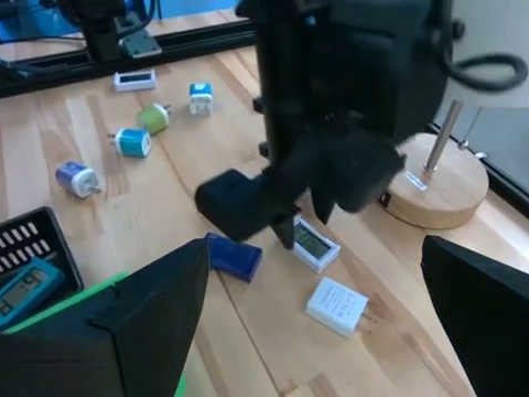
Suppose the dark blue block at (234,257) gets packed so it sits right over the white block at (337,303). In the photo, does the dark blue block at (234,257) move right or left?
right
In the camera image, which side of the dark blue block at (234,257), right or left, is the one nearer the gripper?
right
